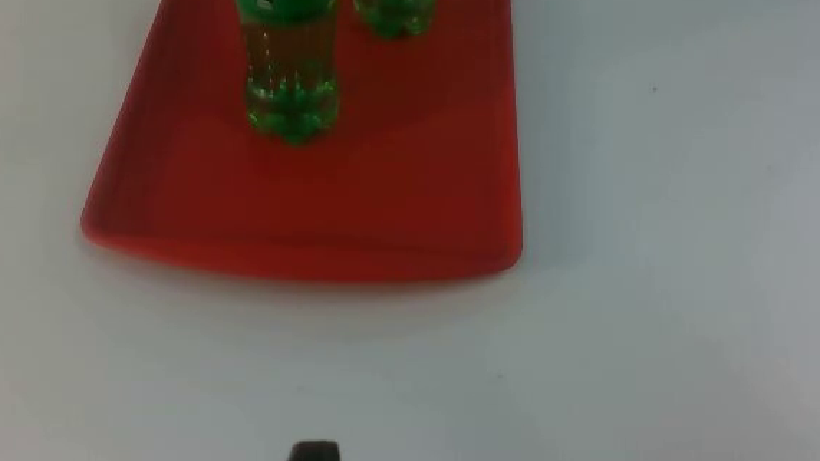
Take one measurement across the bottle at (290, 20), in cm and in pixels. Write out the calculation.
True span ≈ 5.4 cm
Edge pixels: (240, 20), (335, 20)
Apparent span = 335 − 240 = 95 px
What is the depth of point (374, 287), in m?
0.497
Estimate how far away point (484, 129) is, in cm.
58.1
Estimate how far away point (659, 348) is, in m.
0.476
